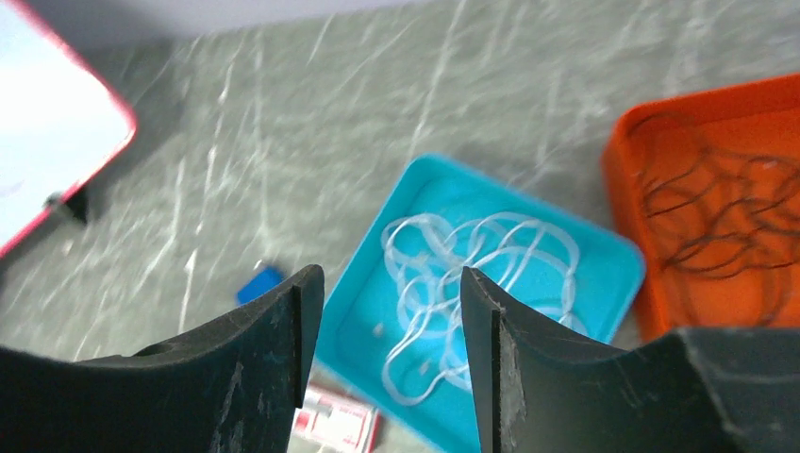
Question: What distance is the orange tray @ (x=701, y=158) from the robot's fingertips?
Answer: About 30.2 cm straight-line.

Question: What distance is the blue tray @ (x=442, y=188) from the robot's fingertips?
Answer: About 22.8 cm straight-line.

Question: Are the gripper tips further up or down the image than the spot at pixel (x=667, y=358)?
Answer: The gripper tips are further up in the image.

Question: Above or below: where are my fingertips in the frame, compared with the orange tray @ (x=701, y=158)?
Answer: In the frame, the fingertips are below the orange tray @ (x=701, y=158).

